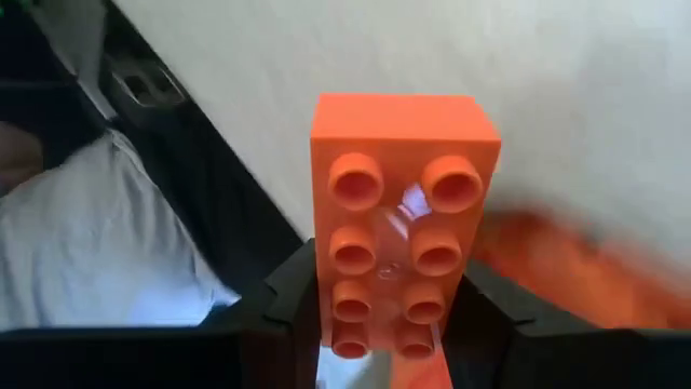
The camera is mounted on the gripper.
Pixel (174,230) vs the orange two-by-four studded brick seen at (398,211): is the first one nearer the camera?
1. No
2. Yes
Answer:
1
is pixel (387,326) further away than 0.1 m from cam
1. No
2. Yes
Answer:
1
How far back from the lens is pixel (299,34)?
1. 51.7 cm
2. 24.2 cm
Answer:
2
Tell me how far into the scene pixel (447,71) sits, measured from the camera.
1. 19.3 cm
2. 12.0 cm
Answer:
1
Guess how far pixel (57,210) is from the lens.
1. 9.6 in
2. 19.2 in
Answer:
2
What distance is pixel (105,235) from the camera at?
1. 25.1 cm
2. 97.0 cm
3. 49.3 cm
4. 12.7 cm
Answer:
3
